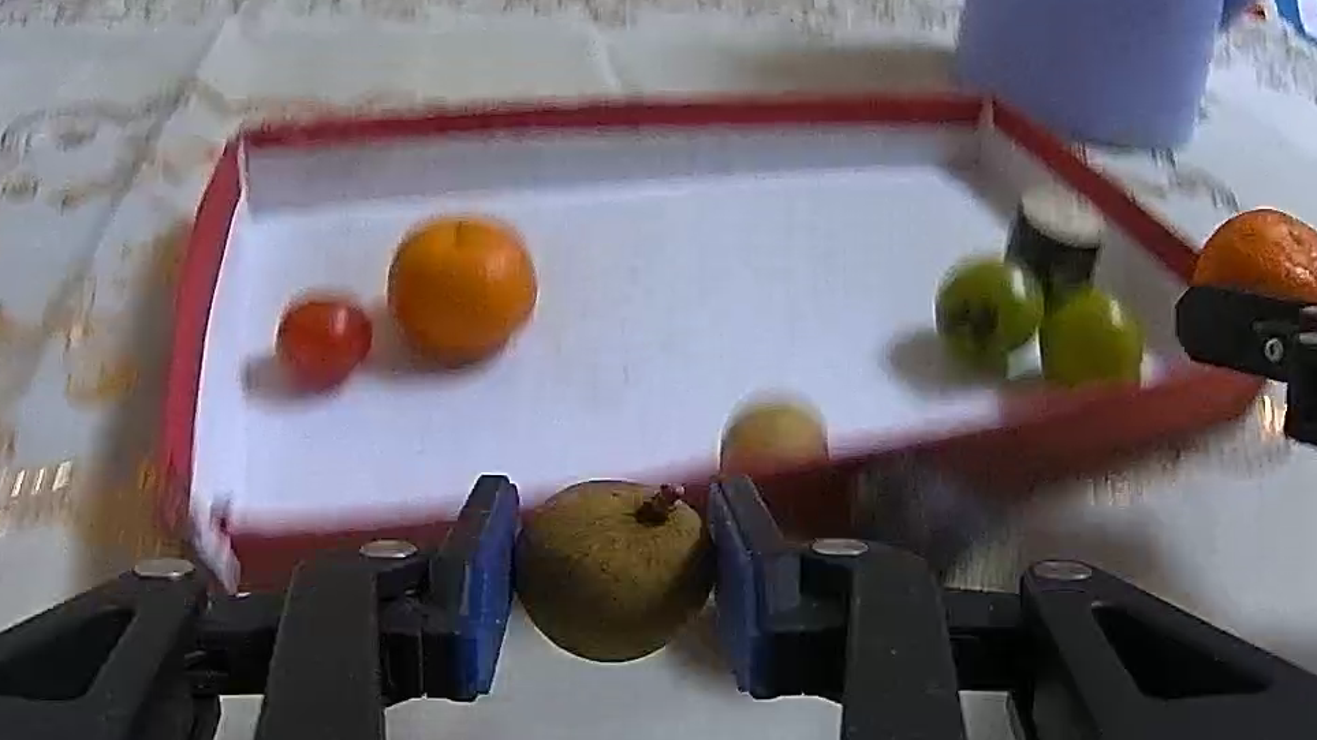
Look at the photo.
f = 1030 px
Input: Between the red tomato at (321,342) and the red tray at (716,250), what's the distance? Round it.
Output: approximately 15 cm
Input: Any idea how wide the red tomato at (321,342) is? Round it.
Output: approximately 3 cm
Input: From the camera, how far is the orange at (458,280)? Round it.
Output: approximately 28 cm
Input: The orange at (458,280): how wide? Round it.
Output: approximately 4 cm
